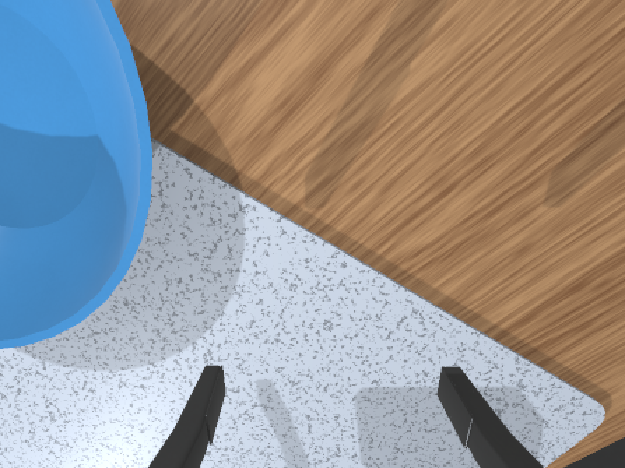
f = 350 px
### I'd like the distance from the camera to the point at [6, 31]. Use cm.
10.3 centimeters

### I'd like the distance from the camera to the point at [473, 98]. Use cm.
12.1 centimeters

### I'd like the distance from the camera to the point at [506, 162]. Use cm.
12.8 centimeters

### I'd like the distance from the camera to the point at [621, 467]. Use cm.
126.6 centimeters

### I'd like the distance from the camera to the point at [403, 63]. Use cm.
11.8 centimeters

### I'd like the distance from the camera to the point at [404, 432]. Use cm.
16.0 centimeters

